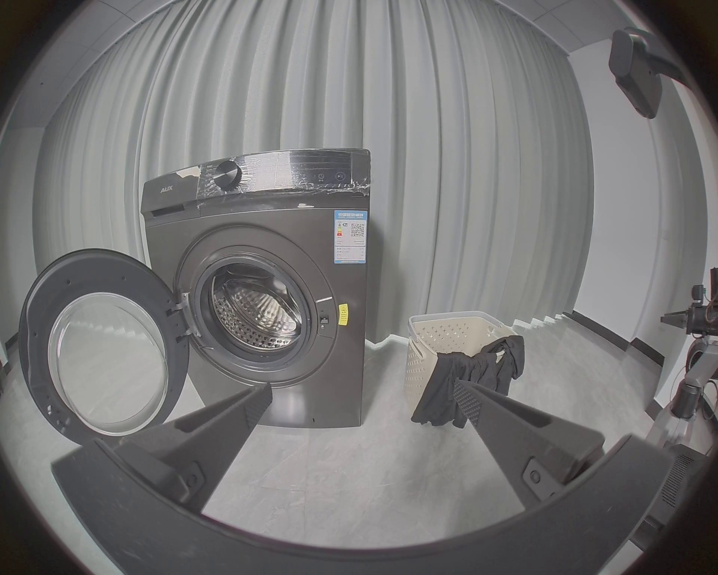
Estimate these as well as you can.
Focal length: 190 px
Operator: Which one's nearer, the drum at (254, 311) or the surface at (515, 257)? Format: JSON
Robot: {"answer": "drum at (254, 311)"}
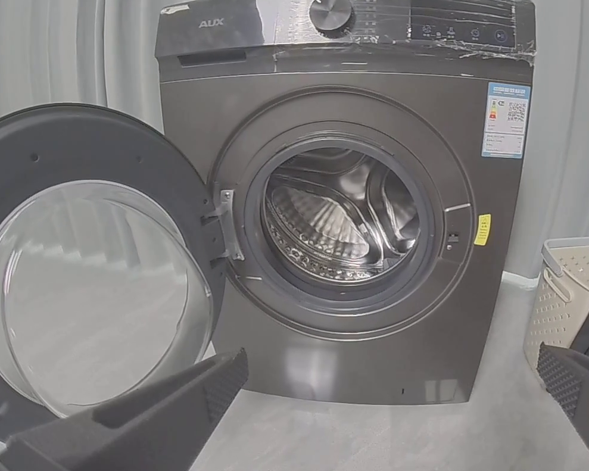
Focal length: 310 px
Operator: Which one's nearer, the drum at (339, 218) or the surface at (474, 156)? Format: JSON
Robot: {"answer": "surface at (474, 156)"}
